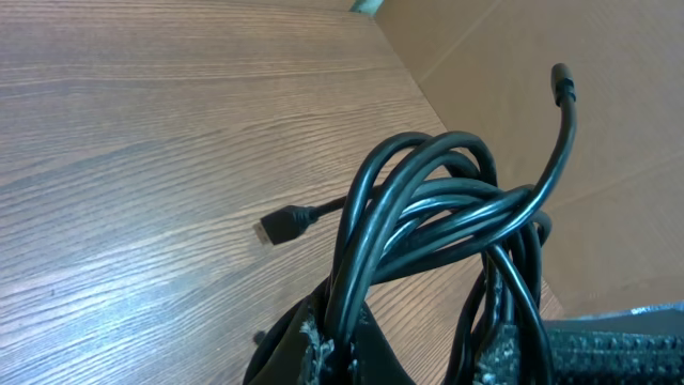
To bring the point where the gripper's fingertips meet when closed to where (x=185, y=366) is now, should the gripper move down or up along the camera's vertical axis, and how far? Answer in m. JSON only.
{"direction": "down", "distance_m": 0.140}

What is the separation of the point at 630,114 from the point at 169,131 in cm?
69.0

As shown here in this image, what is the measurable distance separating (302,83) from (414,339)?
453 mm

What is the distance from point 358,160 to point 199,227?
0.942ft

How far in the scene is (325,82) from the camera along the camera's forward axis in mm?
646

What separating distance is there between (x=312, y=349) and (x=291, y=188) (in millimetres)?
445

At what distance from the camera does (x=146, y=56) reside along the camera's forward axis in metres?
0.482

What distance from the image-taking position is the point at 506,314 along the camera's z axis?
115 millimetres

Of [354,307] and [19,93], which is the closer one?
[354,307]

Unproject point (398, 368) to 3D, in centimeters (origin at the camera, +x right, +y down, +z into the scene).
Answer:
(0.9, 3.0, 5.9)

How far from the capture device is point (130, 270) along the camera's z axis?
0.358 m

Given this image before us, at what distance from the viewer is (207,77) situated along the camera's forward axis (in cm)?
51.7

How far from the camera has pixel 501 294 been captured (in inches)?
4.57

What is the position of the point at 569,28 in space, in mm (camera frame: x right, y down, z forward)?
(379, -276, 576)

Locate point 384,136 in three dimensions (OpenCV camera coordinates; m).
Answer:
(0.078, -0.108, 0.663)

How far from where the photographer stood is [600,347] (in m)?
0.095

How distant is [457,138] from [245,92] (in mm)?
495

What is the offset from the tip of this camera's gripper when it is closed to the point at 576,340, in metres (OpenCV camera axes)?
(0.067, 0.008, 0.003)

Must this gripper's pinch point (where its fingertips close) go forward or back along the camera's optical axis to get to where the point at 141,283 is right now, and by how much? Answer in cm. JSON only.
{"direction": "forward", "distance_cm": 26.3}

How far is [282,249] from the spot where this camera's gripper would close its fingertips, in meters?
0.369

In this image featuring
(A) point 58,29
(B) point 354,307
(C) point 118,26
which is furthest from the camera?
(C) point 118,26

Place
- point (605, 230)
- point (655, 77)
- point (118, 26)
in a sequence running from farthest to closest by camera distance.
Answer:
point (605, 230)
point (655, 77)
point (118, 26)

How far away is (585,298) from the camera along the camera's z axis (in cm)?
66.6

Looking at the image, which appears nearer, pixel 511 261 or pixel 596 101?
pixel 511 261

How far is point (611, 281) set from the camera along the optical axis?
0.625 m

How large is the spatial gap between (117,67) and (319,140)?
0.295 m
